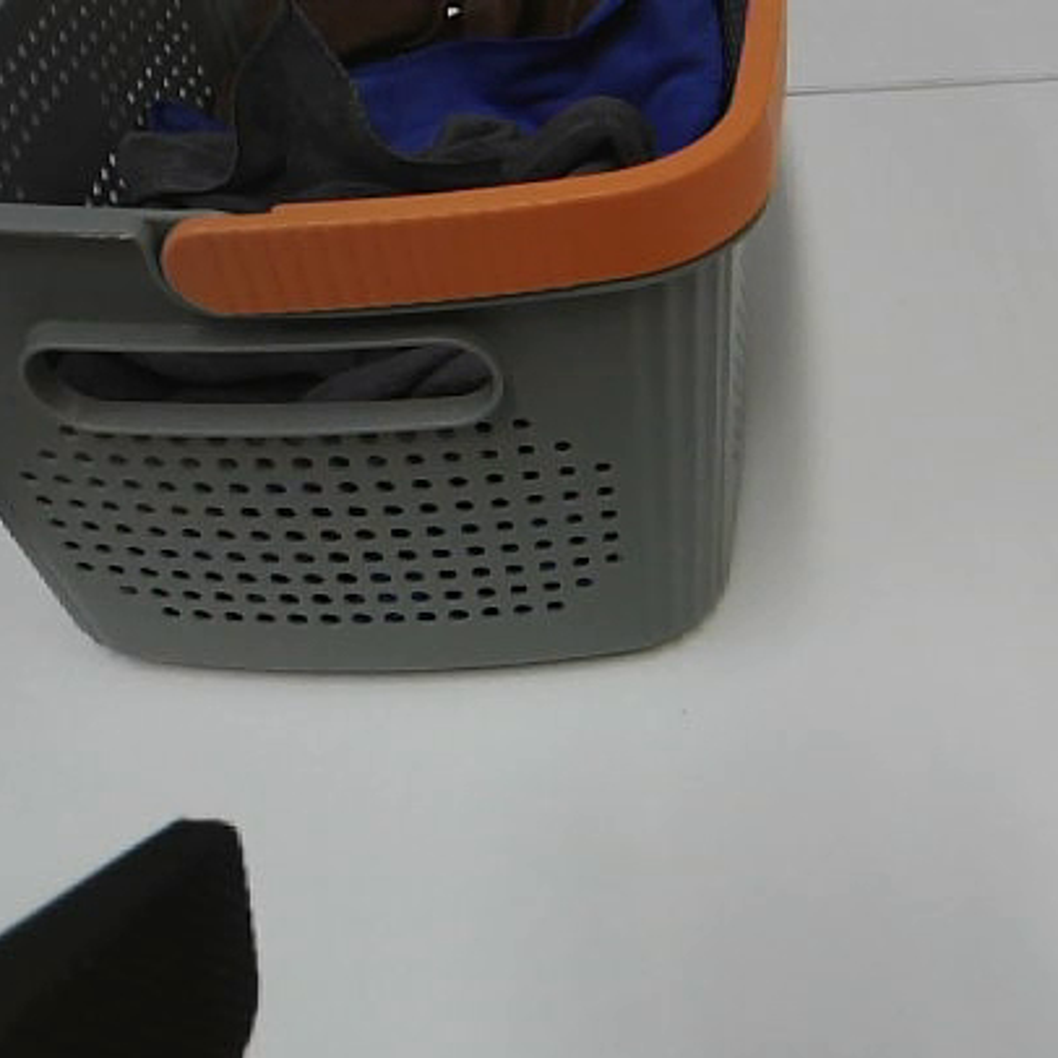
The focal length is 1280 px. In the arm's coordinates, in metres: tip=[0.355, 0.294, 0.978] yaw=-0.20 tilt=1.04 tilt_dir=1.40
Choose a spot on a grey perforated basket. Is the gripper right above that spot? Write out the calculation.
Grey perforated basket: at (543, 514)
Going straight down, the gripper lands: below the picture
Error right in the picture ≈ -0.055 m
Error up in the picture ≈ 0.200 m
Picture right, in the arm's axes = (cos(yaw), sin(yaw)) = (cos(-0.20), sin(-0.20)) = (0.980, -0.199)
Picture up, in the arm's axes = (-sin(yaw), cos(yaw)) = (0.199, 0.980)
Move = error right × picture right + error up × picture up = -0.055 × (0.980, -0.199) + 0.200 × (0.199, 0.980) = (-0.014, 0.207) m
Target = tip + move = (0.355, 0.294) + (-0.014, 0.207) = (0.341, 0.501) m
Length of the move = √((-0.014)² + 0.207²) = 0.207 m
Lined up (within 0.02 m)? 0.207 ≥ 0.02, so no
